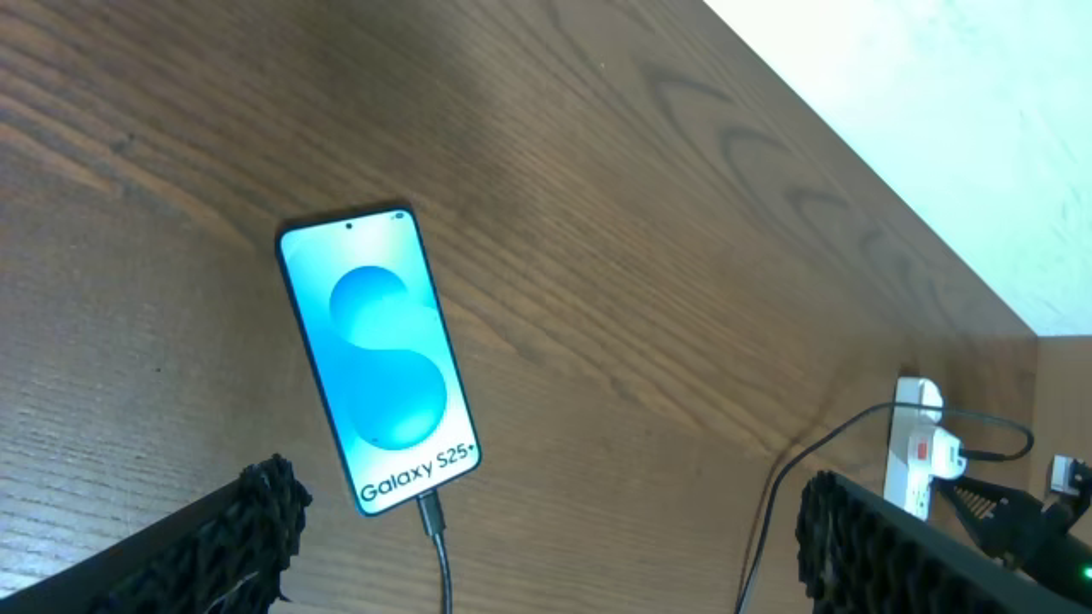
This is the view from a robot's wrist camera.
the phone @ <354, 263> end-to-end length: 6.2 in
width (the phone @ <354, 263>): 2.9 in
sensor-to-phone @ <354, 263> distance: 11.6 in
